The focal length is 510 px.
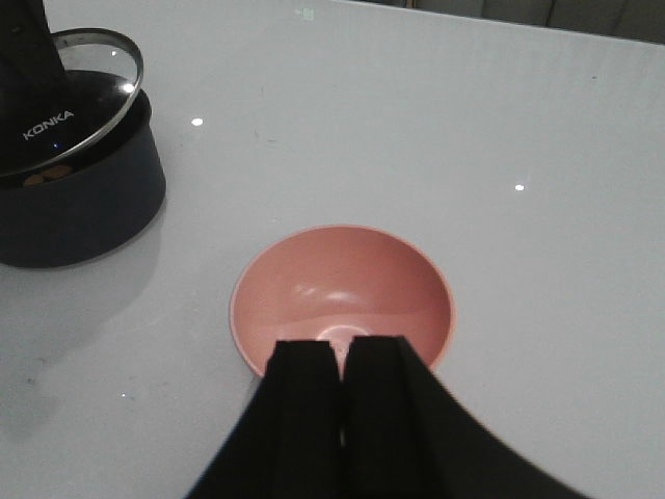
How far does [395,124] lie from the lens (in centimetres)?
56.5

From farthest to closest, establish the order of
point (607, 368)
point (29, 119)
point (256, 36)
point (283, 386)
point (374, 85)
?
point (256, 36) > point (374, 85) > point (29, 119) > point (607, 368) > point (283, 386)

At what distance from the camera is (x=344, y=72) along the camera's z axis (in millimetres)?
648

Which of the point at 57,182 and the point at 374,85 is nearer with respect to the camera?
the point at 57,182

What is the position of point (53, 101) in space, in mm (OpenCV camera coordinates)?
(-216, -105, 392)

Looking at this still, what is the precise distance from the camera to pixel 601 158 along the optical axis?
515 mm

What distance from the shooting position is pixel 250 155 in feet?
1.727

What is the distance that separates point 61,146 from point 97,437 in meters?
0.205

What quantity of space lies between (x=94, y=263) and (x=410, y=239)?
267 mm

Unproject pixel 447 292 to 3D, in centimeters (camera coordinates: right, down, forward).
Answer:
(7.5, 3.7, 34.5)

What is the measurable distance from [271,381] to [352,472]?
24 mm

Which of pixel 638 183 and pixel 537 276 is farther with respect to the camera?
pixel 638 183

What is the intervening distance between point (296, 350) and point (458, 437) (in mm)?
40

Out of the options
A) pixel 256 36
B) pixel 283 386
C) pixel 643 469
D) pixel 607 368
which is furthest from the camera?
pixel 256 36

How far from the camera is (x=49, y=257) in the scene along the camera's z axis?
1.358ft

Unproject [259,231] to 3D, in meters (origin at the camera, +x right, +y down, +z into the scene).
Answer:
(-0.068, -0.007, 0.449)

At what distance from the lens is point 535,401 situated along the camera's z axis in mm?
334

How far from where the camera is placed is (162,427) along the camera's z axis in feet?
1.073

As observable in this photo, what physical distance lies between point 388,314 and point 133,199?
22.9 centimetres

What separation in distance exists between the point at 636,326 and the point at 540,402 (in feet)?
0.341

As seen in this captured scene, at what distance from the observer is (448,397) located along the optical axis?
9.0 cm

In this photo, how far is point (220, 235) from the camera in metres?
0.445

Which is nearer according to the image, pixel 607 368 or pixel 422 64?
pixel 607 368
